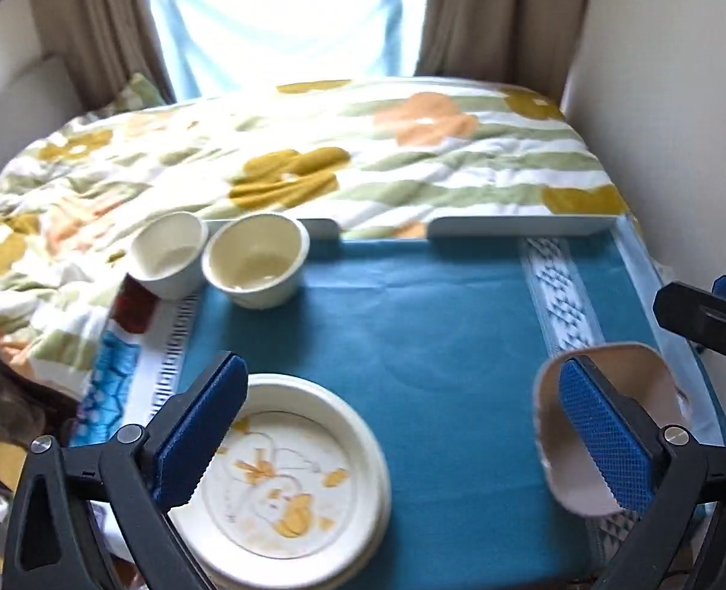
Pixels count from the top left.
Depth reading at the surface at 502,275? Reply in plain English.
407 mm, roughly.

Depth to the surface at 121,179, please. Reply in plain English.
872 mm, roughly.

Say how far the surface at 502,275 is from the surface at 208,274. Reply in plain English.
323 mm or so.

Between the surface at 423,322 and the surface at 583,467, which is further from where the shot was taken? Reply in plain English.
The surface at 423,322 is the more distant one.

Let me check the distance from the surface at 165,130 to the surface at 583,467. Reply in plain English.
Looks like 1312 mm.

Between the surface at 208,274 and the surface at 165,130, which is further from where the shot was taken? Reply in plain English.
The surface at 165,130 lies farther out.

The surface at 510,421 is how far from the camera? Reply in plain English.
About 310 mm from the camera.

